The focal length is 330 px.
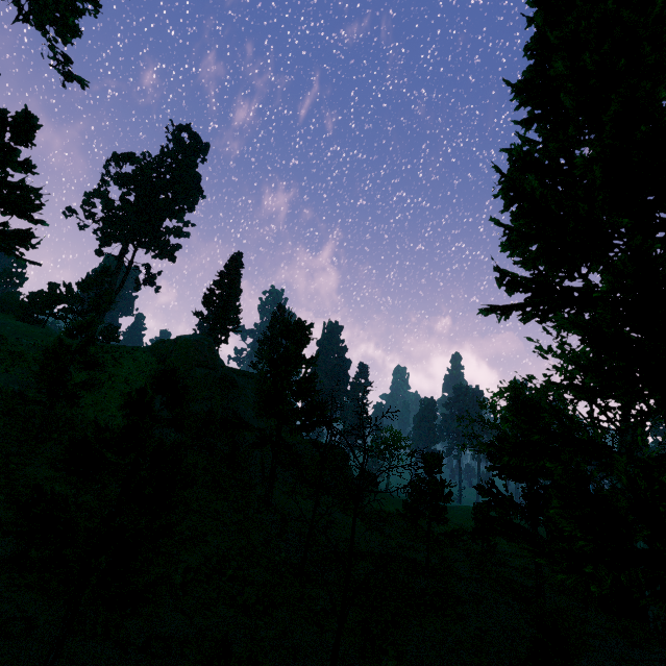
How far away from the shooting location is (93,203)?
4378 cm

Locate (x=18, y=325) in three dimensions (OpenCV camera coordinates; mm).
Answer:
(-30791, -684, 32518)

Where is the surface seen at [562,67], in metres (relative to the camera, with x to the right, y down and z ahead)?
(5.99, -6.95, 8.76)

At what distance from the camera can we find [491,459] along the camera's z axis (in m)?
14.3

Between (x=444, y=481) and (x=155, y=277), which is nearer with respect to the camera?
(x=444, y=481)

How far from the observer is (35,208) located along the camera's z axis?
77.2 feet

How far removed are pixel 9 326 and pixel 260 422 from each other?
2502cm

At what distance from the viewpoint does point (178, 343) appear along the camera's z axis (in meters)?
33.0

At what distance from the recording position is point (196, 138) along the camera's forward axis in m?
59.7

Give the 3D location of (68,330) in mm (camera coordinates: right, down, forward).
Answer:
(-12839, -87, 16124)

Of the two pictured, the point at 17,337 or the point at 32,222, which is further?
the point at 17,337

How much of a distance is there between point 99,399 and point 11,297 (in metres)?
51.4

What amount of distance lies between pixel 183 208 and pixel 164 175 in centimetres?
572

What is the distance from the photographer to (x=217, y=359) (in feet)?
109

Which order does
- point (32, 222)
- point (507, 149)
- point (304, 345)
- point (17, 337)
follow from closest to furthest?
point (507, 149)
point (304, 345)
point (32, 222)
point (17, 337)

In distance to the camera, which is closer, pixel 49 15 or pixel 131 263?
pixel 49 15

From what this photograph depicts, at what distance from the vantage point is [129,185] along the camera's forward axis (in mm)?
50197

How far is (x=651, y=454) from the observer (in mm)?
15304

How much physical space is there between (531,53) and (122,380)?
1319 inches

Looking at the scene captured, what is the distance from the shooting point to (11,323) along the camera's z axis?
32.6 meters

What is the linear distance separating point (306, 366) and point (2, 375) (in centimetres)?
2215

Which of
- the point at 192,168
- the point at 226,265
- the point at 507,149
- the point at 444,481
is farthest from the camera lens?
the point at 192,168

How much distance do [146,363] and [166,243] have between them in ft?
90.7
